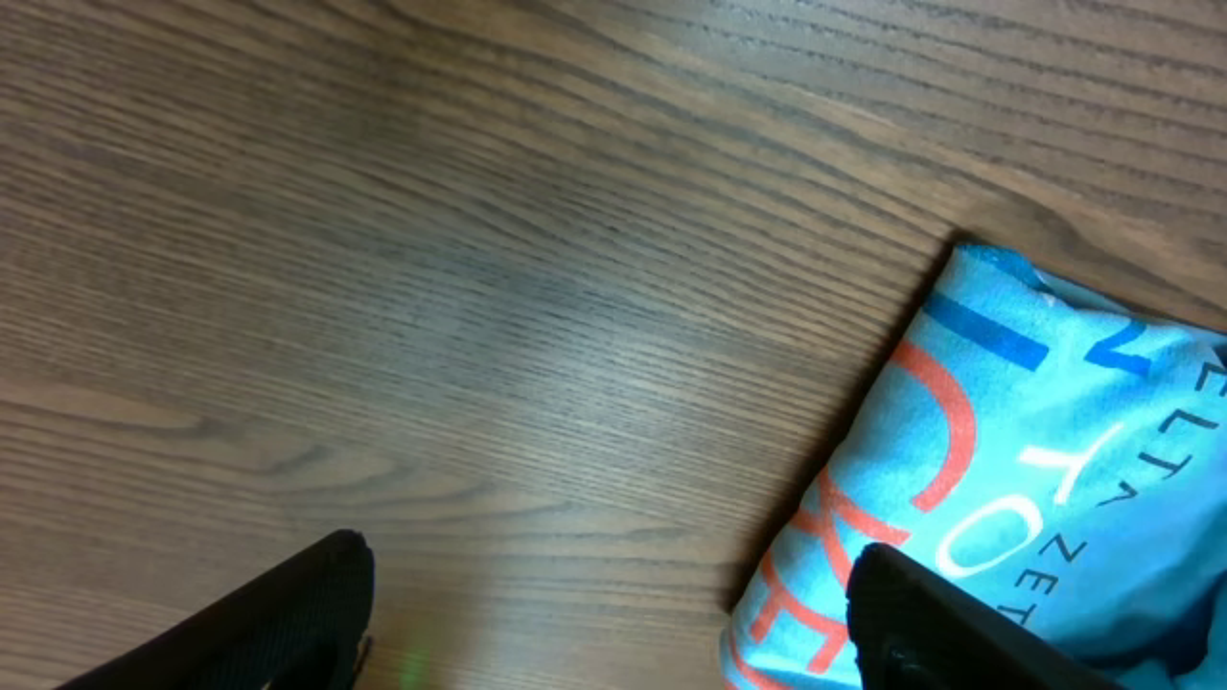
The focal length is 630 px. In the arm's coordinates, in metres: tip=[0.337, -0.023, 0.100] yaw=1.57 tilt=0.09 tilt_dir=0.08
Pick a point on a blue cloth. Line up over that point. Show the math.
Blue cloth: pixel (1028, 462)
Where the gripper would land: (610, 271)
Error right in the picture: about 0.128 m
Error up in the picture: about -0.047 m
Picture right, in the arm's axes = (cos(yaw), sin(yaw)) = (cos(1.57), sin(1.57)) = (0.001, 1.000)
Picture up, in the arm's axes = (-sin(yaw), cos(yaw)) = (-1.000, 0.001)
Move = error right * picture right + error up * picture up = 0.128 * (0.001, 1.000) + (-0.047) * (-1.000, 0.001) = (0.047, 0.128) m
Goal = tip + move = (0.337, -0.023) + (0.047, 0.128) = (0.384, 0.105) m
Length of the move = sqrt(0.047^2 + 0.128^2) = 0.136 m
Already lined up (within 0.02 m)? 0.136 >= 0.02, so no
